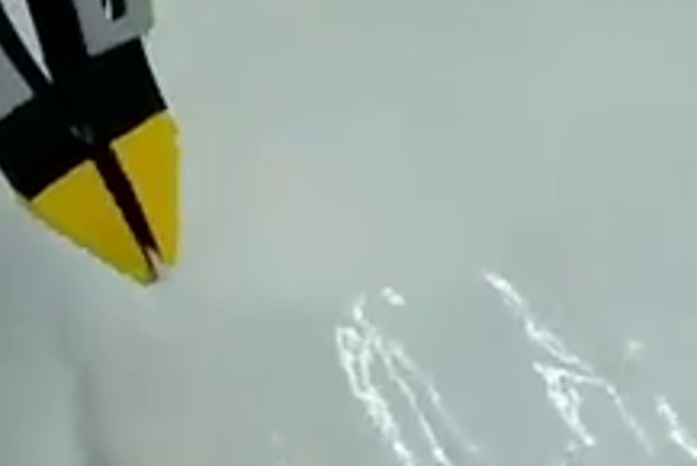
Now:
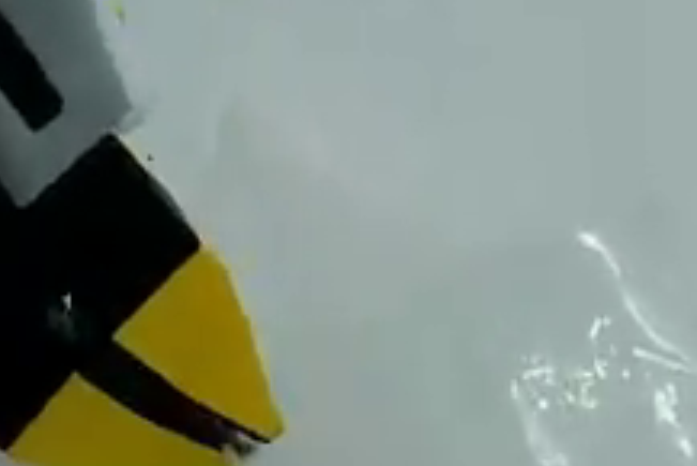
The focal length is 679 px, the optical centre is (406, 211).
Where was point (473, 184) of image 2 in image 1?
[470, 262]
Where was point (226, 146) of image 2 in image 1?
[248, 205]
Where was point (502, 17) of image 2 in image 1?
[505, 114]
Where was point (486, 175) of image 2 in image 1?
[482, 254]
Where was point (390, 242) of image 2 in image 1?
[392, 305]
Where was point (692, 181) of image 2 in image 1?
[669, 274]
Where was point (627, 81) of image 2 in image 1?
[615, 181]
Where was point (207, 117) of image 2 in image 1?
[232, 177]
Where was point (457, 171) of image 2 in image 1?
[456, 249]
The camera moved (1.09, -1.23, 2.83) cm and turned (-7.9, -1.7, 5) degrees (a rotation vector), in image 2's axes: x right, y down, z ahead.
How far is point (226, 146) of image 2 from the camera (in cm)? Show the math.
Same point in image 1: (248, 205)
Lens distortion: small
With the camera's turn undone = (248, 205) rotated by (7.9, 1.7, -5) degrees = (264, 124)
Shift in x = 264 − 226 = 38 px
Pixels from centre = 264 − 406 = -142 px
Depth = (focal length × move right − pixels from centre × move ahead) ÷ shift = (679 × 1.09 − (-142) × 2.83) ÷ 38 = (740.11 − (-401.86)) ÷ 38 = 1141.97 ÷ 38 = 30.1 cm
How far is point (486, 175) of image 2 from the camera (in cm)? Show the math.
Same point in image 1: (482, 254)
Lens distortion: small
With the camera's turn undone = (482, 254) rotated by (7.9, 1.7, -5) degrees = (502, 153)
Shift in y = 153 − 175 = -22 px
Pixels from centre = 153 − 211 = -58 px
Depth = (focal length × move down − pixels from centre × move ahead) ÷ shift = (679 × (-1.23) − (-58) × 2.83) ÷ (-22) = (-835.17 − (-164.14)) ÷ (-22) = -671.03 ÷ (-22) = 30.5 cm
